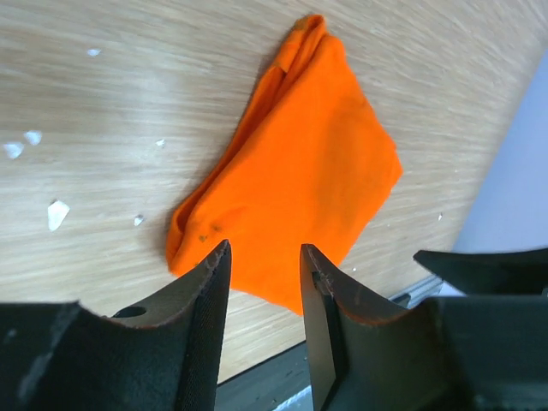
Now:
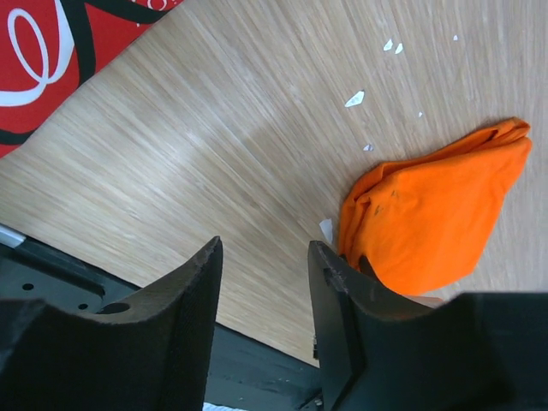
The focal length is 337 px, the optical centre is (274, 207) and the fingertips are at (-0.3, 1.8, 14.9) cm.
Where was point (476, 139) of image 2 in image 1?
[267, 88]
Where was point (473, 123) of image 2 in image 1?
[248, 78]
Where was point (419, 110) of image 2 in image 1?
[154, 141]
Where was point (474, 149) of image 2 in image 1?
[274, 102]
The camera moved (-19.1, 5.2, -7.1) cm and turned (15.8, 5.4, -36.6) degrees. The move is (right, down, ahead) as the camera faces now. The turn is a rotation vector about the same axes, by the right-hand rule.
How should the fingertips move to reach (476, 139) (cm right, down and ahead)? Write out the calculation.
Match in image 1: (267, 88)
Lens distortion: small
With the camera's turn undone = (267, 88) rotated by (-15.8, -5.4, 36.6) degrees = (279, 188)
Disparity in x = 279 - 476 = -197 px
Pixels from centre = 279 - 274 = 5 px
Depth = (focal length * move right - pixels from centre * move ahead) / disparity = (337 * (-19.1) - 5 * (-7.1)) / (-197) = (-6436.7 - (-35.5)) / (-197) = -6401.2 / (-197) = 32.5 cm
Right of the camera ≈ 19.7 cm
Down from the camera ≈ -6.7 cm
Offset = (right, down, depth) - fingertips = (19.7, -6.7, 32.5) - (-0.3, 1.8, 14.9) = (20.0, -8.5, 17.6) cm
Would the fingertips close on that exact spot? no
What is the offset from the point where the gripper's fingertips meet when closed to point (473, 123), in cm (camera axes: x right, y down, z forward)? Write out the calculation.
Match in image 1: (248, 78)
Lens distortion: small
With the camera's turn undone = (248, 78) rotated by (-15.8, -5.4, 36.6) degrees = (270, 171)
Disparity in x = 270 - 473 = -203 px
Pixels from centre = 270 - 274 = -4 px
Depth = (focal length * move right - pixels from centre * move ahead) / disparity = (337 * (-19.1) - (-4) * (-7.1)) / (-203) = (-6436.7 - 28.4) / (-203) = -6465.1 / (-203) = 31.8 cm
Right of the camera ≈ 19.0 cm
Down from the camera ≈ -8.0 cm
Offset = (right, down, depth) - fingertips = (19.0, -8.0, 31.8) - (-0.3, 1.8, 14.9) = (19.3, -9.8, 16.9) cm
Would the fingertips close on that exact spot? no
